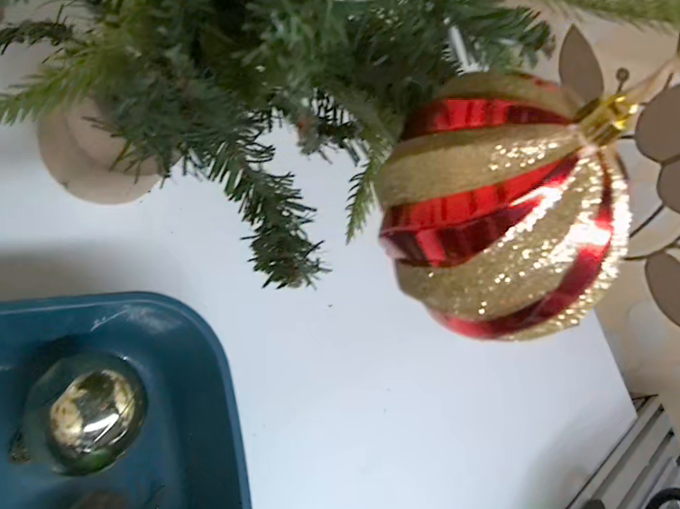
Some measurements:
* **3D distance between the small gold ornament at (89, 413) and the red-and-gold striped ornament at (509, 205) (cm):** 24.7
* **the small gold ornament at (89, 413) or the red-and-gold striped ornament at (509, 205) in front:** red-and-gold striped ornament
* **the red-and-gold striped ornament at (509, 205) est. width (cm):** 7.8
